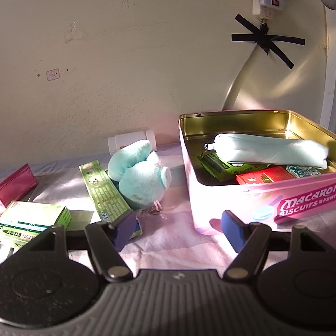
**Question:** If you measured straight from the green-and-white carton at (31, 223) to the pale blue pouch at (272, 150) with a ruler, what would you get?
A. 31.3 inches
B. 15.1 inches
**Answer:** B. 15.1 inches

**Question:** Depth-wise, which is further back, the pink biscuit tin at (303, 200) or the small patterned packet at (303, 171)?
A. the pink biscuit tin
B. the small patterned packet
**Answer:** B. the small patterned packet

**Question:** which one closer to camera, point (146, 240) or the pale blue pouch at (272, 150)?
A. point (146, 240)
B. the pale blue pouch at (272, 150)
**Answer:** A. point (146, 240)

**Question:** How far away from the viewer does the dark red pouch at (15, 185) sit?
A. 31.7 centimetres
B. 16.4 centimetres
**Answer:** A. 31.7 centimetres

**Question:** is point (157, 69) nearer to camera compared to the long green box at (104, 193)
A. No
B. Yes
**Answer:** A. No

